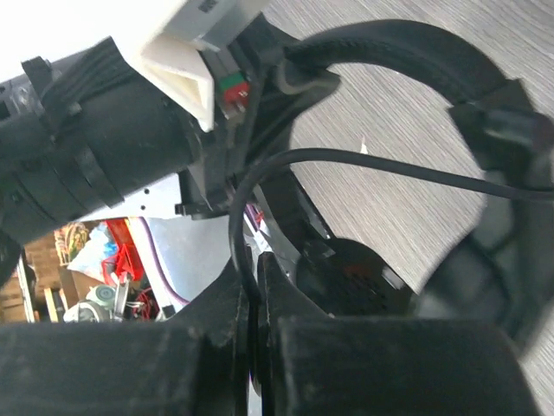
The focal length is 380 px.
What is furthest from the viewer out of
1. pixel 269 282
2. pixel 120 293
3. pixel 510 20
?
pixel 120 293

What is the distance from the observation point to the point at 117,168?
0.441 feet

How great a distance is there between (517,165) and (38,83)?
16.0cm

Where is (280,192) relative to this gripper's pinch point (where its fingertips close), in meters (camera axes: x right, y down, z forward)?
(0.011, -0.030, 0.106)

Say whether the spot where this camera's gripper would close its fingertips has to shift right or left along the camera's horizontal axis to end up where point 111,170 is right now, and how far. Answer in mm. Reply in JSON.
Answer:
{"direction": "left", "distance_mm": 51}

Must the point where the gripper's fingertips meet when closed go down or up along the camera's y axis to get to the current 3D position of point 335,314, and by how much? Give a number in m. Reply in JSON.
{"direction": "down", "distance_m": 0.044}

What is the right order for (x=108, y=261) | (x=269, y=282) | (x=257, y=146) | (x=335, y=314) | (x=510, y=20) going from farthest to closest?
(x=108, y=261) → (x=510, y=20) → (x=335, y=314) → (x=257, y=146) → (x=269, y=282)

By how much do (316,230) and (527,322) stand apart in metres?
0.140

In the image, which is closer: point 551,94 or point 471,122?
point 471,122

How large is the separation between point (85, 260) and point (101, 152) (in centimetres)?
343.2

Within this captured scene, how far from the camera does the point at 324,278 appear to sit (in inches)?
9.32

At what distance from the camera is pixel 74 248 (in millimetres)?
3390

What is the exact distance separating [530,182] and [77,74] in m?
0.153

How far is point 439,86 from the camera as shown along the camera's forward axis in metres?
0.132

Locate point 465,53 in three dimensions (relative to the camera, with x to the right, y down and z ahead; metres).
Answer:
(0.066, -0.054, 0.134)

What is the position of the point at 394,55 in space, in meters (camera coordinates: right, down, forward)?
(0.042, -0.055, 0.137)

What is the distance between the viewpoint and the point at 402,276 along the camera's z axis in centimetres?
39.0

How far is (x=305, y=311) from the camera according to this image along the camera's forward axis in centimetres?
8.5

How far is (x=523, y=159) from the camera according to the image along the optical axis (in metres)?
0.118

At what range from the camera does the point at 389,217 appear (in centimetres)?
39.4

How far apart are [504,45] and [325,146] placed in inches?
7.88

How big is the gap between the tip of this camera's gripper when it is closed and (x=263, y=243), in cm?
39.4

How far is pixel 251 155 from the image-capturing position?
0.657 ft

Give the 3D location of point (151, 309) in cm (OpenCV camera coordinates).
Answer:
(-49.1, 39.9, 144.3)

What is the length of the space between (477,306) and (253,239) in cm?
43.3

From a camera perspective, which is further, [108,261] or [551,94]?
[108,261]

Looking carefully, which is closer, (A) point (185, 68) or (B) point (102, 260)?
(A) point (185, 68)
